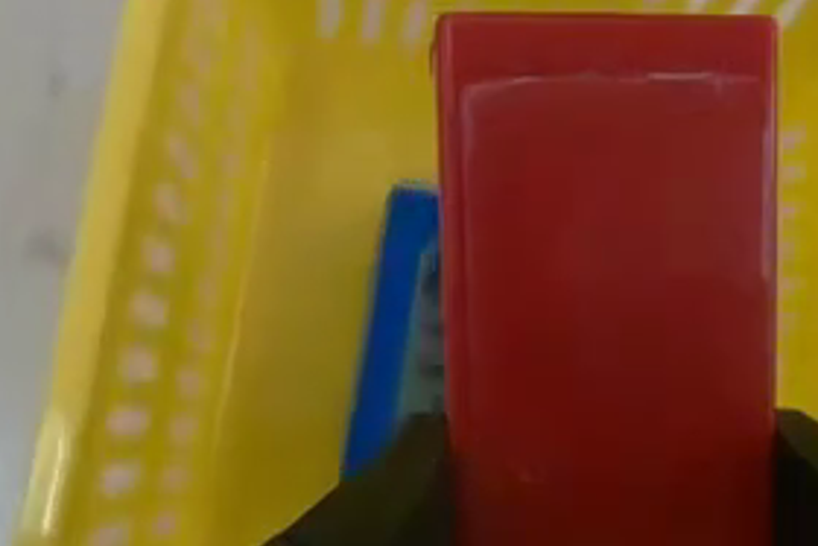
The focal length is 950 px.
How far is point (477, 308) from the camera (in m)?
0.093
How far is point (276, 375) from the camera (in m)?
0.162
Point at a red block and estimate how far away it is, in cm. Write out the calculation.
Position in the image: (606, 109)
Edge pixels: (445, 318), (772, 318)
Apparent size = 772 - 445 = 327 px
True size ~ 3.3 cm
Distance from the camera = focal length * true size / apparent size = 950 * 3.3 / 327 = 9.6 cm
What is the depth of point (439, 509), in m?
0.088
